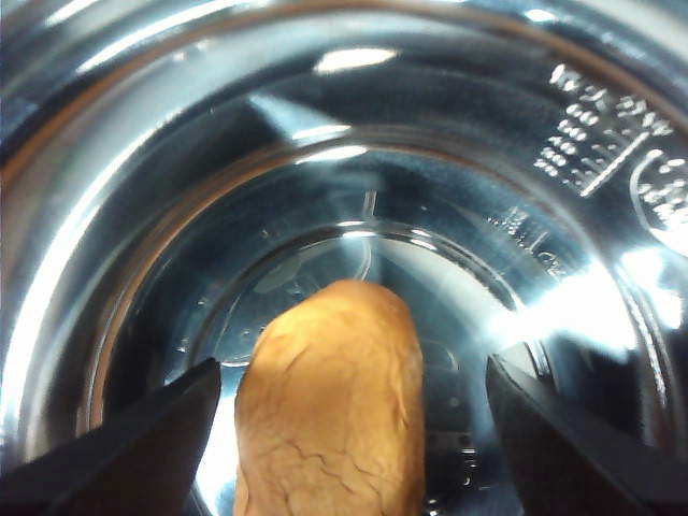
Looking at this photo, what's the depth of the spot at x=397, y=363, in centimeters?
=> Somewhere near 11.7 centimeters.
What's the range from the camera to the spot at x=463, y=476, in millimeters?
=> The spot at x=463, y=476 sits about 173 millimeters away.
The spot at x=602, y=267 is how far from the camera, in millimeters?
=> Estimated at 134 millimeters.
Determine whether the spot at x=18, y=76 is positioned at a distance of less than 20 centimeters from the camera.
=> Yes.
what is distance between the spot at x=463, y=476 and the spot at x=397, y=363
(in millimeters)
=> 82 millimeters or so.
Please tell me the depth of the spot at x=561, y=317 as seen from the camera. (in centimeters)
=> The camera is 15.7 centimeters from the spot at x=561, y=317.
